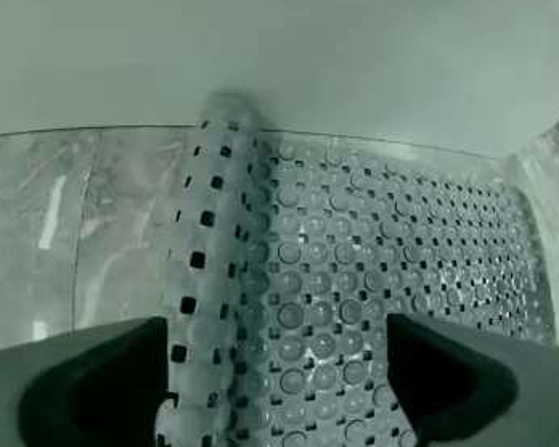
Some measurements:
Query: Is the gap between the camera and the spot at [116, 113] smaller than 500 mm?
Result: yes
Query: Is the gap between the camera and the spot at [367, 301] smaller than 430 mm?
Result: yes
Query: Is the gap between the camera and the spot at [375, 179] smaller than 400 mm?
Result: yes
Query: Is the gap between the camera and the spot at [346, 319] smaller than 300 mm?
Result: yes
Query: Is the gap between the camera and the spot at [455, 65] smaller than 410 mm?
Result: yes
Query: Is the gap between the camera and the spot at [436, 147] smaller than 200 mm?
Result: no
